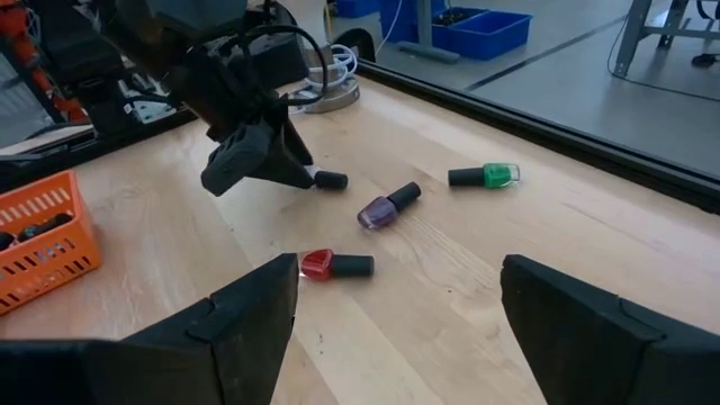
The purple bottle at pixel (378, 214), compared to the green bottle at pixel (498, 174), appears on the left side in the image.
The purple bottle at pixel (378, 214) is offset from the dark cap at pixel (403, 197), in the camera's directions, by 1 inch to the left, 1 inch down and 1 inch back.
